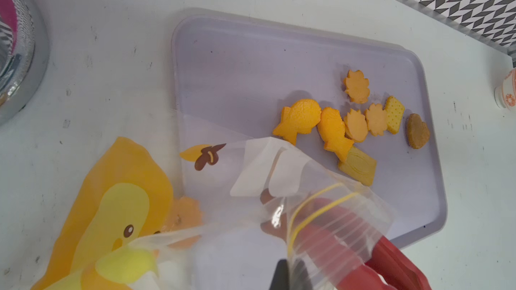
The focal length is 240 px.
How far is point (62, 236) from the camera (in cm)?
17.0
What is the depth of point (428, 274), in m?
0.362
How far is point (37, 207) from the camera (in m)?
0.172
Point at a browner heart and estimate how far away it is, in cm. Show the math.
Pixel: (417, 130)
Endpoints: (418, 114), (418, 148)
Span in the image = 148 - 114 = 34 px
Actual span ≈ 5.1 cm
Distance = focal length * actual span / span in the image = 240 * 5.1 / 34 = 36.0 cm
